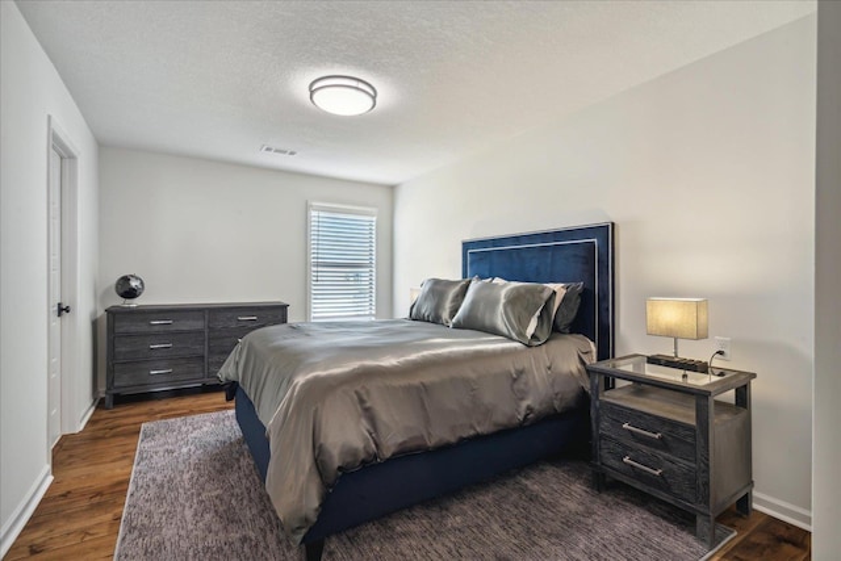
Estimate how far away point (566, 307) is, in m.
2.83
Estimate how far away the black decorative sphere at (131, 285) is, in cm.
386.2
